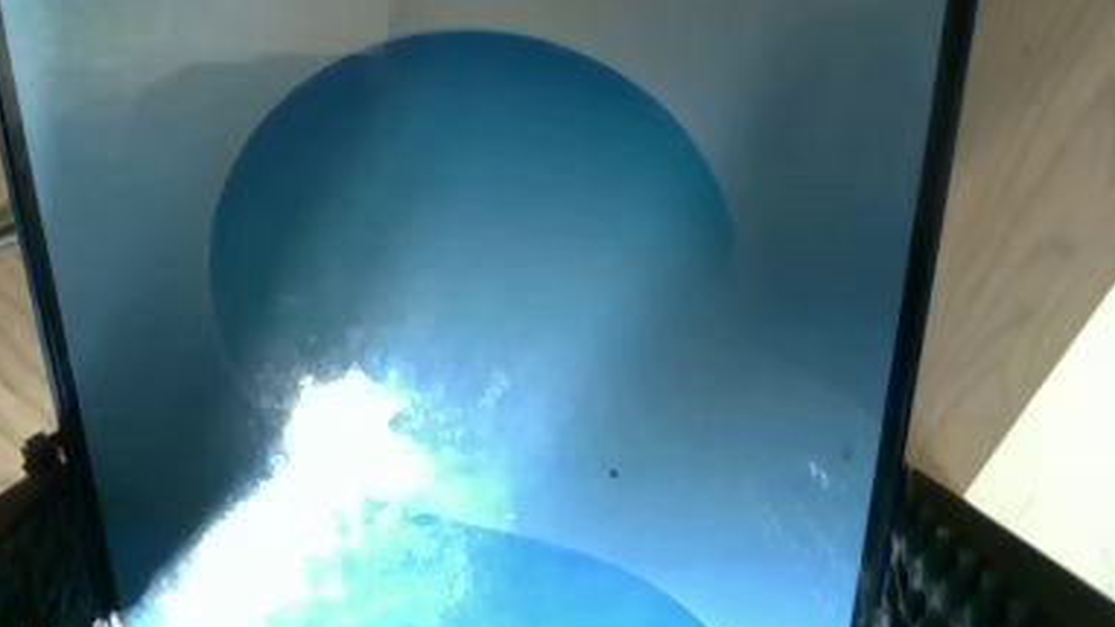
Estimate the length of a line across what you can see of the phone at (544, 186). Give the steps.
Actual span ≈ 7.6 cm
Edge pixels: (13, 186), (944, 186)
Span in the image = 944 - 13 = 931 px
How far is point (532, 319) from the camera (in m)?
0.08
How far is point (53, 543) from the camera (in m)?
0.09
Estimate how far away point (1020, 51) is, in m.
0.34
